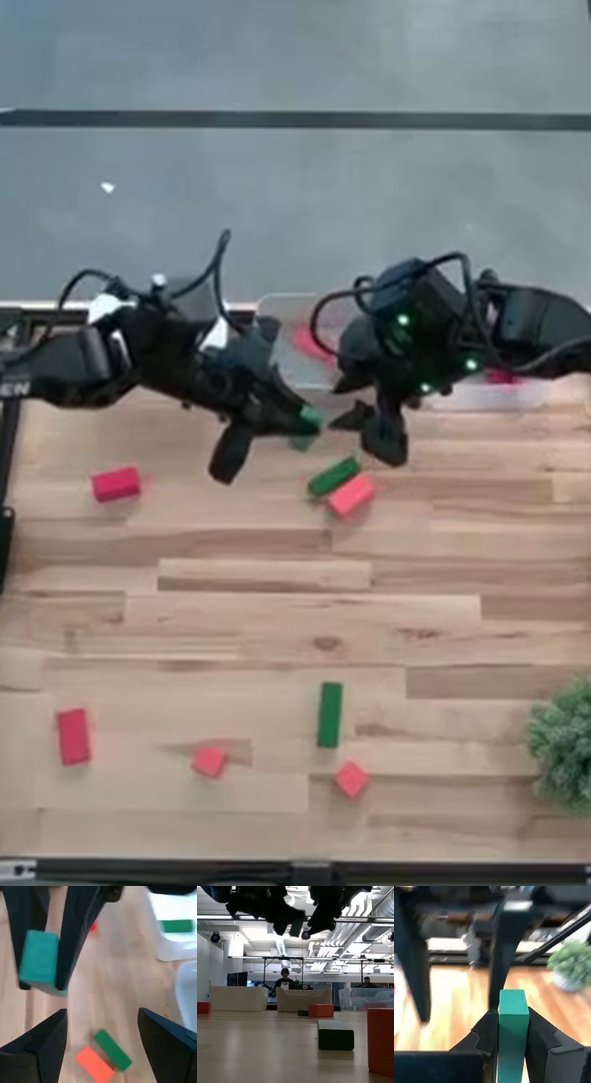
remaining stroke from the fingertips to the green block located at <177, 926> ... 32cm.
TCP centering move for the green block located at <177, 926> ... Right by 19cm, then up by 4cm.
